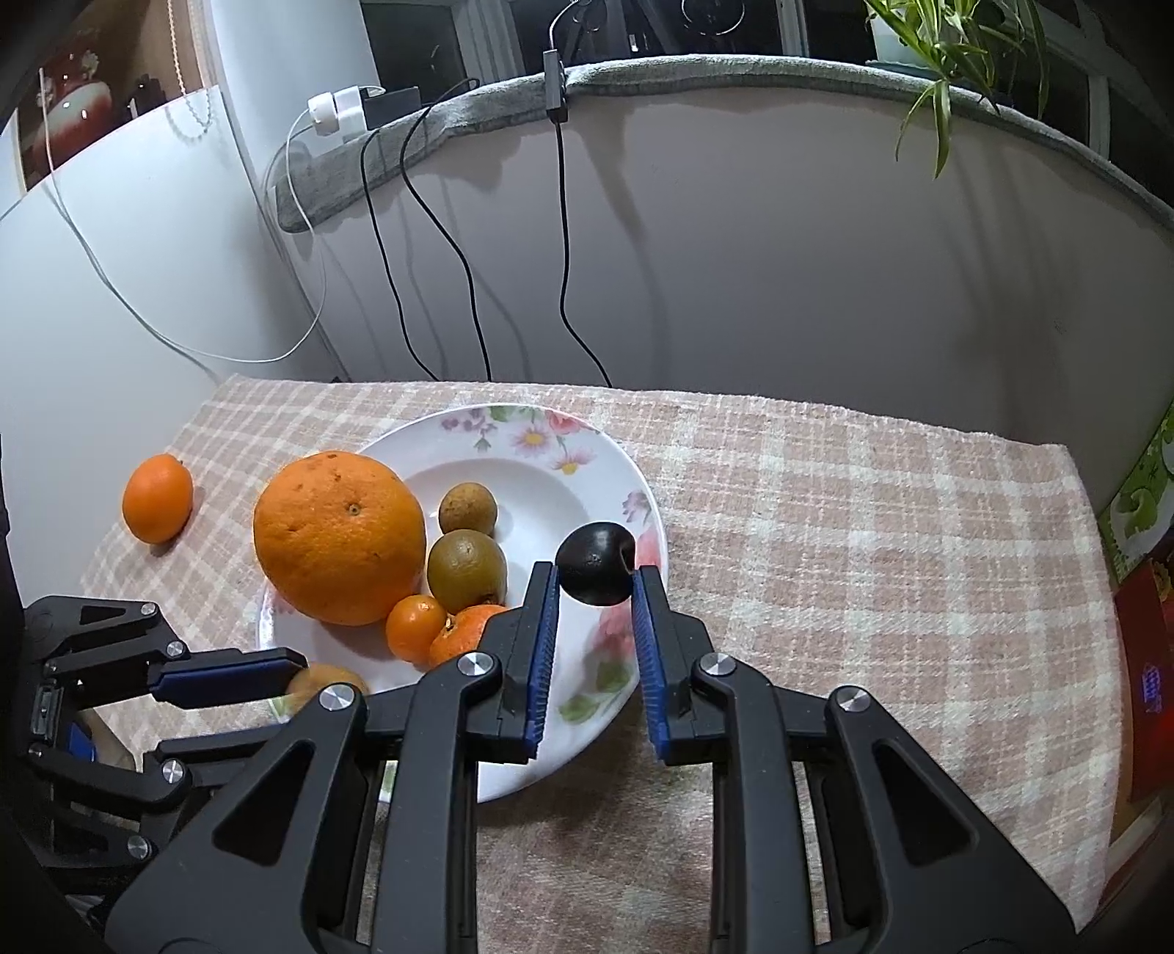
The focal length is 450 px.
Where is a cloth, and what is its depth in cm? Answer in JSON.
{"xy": [843, 529], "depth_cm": 17.4}
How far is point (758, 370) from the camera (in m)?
0.42
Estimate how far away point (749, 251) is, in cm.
33.6
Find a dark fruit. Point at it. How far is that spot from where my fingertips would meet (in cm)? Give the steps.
Where the fingertips would meet: pixel (594, 588), depth ≈ 12.9 cm
Dark fruit: pixel (594, 561), depth ≈ 11.7 cm
Ahead = object depth - fingertip depth = 11.7 - 12.9 = -1.2 cm
Right of the fingertips ≈ 0.0 cm
Down from the fingertips ≈ -1.1 cm
Total distance = √(ahead² + right² + down²) = √((-1.2)² + 0.0² + (-1.1)²) = 1.6 cm
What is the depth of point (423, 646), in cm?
14.8
